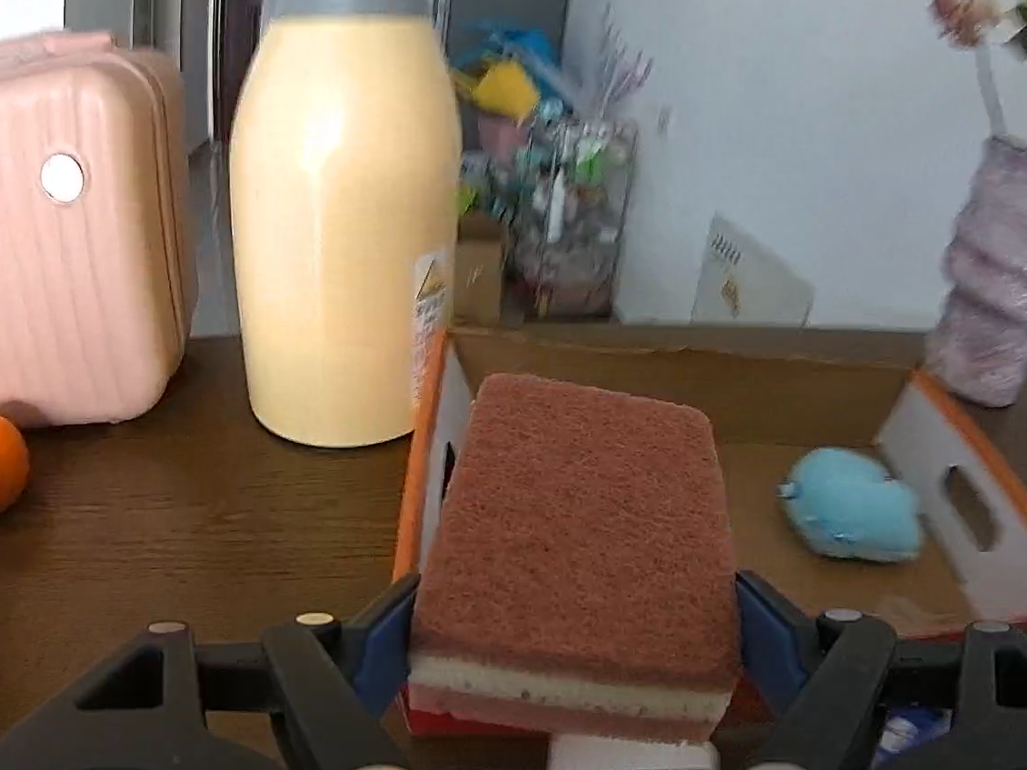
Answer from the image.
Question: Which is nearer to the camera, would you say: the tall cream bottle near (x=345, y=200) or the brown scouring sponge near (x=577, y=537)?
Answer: The brown scouring sponge.

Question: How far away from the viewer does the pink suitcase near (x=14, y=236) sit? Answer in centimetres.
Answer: About 27.3 cm.

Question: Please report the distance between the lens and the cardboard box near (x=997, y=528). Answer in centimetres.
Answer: About 35.2 cm.

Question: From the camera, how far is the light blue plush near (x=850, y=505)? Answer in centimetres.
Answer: About 36.5 cm.

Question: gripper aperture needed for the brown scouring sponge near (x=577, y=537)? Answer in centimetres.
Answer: About 6.2 cm.

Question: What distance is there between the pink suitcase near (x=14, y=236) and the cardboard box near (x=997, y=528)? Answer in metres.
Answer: About 0.601 m.

